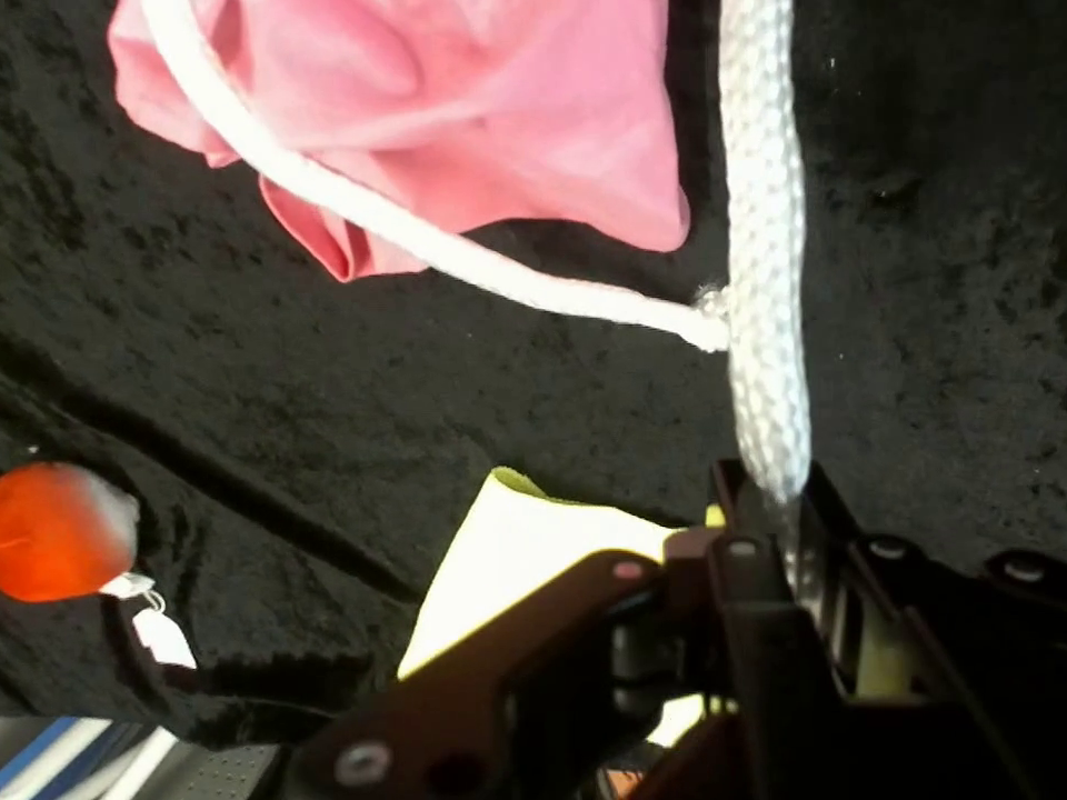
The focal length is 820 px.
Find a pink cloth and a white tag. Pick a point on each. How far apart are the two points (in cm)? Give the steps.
Pink cloth: pixel (477, 103), depth ≈ 23.8 cm
White tag: pixel (160, 635), depth ≈ 55.6 cm
Difference across the image ≈ 36.6 cm
Depth difference = 55.6 − 23.8 = 31.8 cm
Total distance = √(difference across the image² + depth difference²) = √(36.6² + 31.8²) = 48.5 cm
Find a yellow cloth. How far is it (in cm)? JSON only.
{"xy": [526, 535], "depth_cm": 40.5}
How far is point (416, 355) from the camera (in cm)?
38.1
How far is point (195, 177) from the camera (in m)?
0.358
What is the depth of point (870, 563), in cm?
12.4
